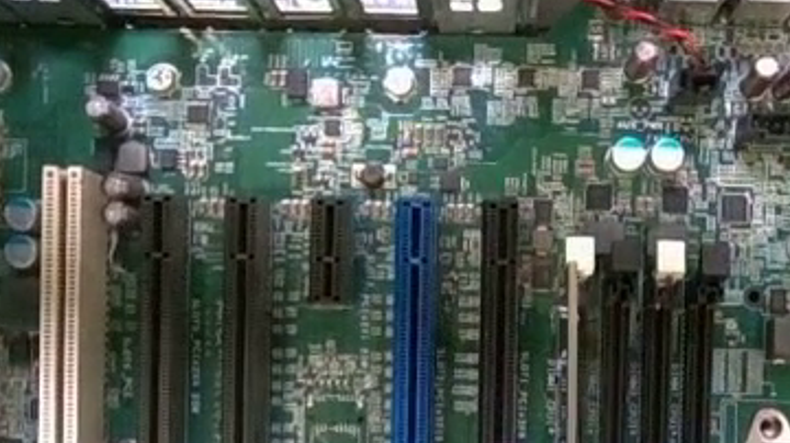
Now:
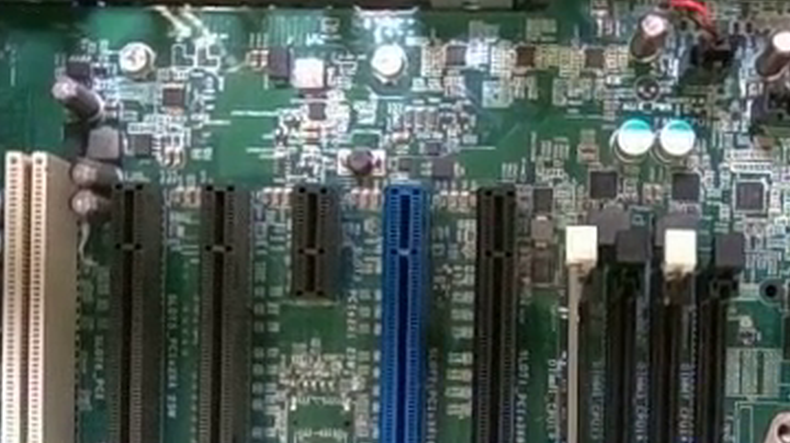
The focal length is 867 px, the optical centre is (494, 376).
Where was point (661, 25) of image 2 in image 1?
[653, 50]
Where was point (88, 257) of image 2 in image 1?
[117, 264]
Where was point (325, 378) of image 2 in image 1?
[340, 377]
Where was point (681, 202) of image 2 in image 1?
[671, 214]
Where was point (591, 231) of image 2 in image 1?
[589, 241]
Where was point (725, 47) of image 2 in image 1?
[711, 72]
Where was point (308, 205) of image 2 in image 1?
[326, 216]
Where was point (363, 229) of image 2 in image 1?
[375, 238]
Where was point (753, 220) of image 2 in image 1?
[738, 230]
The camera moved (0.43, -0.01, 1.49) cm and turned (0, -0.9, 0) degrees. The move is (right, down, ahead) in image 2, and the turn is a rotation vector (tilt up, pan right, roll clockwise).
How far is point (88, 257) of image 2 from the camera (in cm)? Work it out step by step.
Match in image 1: (117, 264)
Lens distortion: small
With the camera's turn undone = (117, 264) rotated by (0, 0.9, 0) degrees = (133, 265)
Parallax in x = 133 − 88 = 45 px
Pixels from centre = 133 − 494 = -361 px
Depth = (focal length × move right − pixels from centre × move ahead) / parallax = (867 × 0.43 − (-361) × 1.49) / 45 = (372.81 − (-537.89)) / 45 = 910.7 / 45 = 20.2 cm
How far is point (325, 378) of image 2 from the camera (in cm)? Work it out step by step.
Match in image 1: (340, 377)
Lens distortion: small
With the camera's turn undone = (340, 377) rotated by (0, 0.9, 0) degrees = (354, 377)
Parallax in x = 354 − 325 = 29 px
Pixels from centre = 354 − 494 = -140 px
Depth = (focal length × move right − pixels from centre × move ahead) / parallax = (867 × 0.43 − (-140) × 1.49) / 29 = (372.81 − (-208.6)) / 29 = 581.41 / 29 = 20.0 cm
